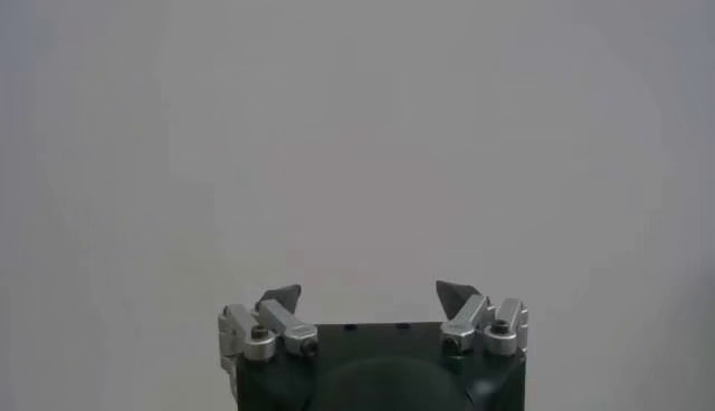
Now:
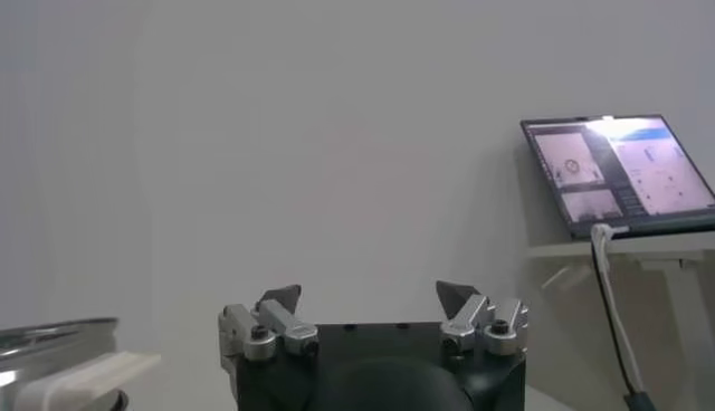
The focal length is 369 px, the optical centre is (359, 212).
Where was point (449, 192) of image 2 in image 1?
[628, 321]
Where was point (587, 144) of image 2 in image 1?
out of view
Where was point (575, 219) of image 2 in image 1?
out of view
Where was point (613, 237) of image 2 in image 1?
out of view
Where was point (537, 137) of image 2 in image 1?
out of view
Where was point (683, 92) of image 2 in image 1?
out of view
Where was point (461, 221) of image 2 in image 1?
[646, 366]
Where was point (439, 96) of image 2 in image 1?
[619, 187]
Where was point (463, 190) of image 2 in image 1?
[650, 320]
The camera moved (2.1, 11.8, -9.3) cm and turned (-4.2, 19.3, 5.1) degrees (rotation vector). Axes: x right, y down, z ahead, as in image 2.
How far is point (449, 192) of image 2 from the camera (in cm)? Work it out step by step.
Same point in image 1: (628, 321)
Lens distortion: small
Corrected for the turn = (628, 321) rotated by (4.2, -19.3, -5.1) degrees = (474, 262)
Disparity in y = 262 - 192 = 70 px
Pixels from centre = 262 - 212 = 50 px
Depth = (focal length × move down - pixels from centre × move ahead) / disparity = (369 × 11.8 - 50 × (-9.3)) / 70 = (4354.2 - (-465)) / 70 = 4819.2 / 70 = 68.8 cm
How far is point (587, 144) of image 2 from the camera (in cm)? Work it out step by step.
Same point in image 1: out of view, so can't triangulate
Depth by eye ≈ 69.3 cm
